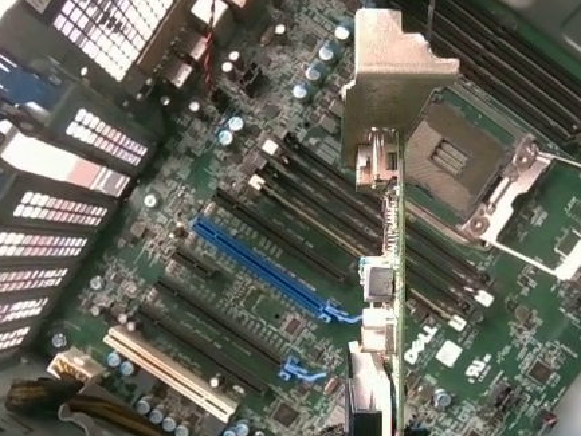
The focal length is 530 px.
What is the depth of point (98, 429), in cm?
29.0
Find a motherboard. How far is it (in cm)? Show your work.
Location: (220, 278)
Edges: (163, 104), (576, 376)
Span in pixels = √((576 − 163)² + (376 − 104)²) = 495 px
Real span ≈ 29.7 cm
Depth = focal length × real span ÷ span in pixels = 530 × 29.7 ÷ 495 = 31.8 cm
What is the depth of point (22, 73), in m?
0.19
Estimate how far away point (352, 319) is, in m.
0.31
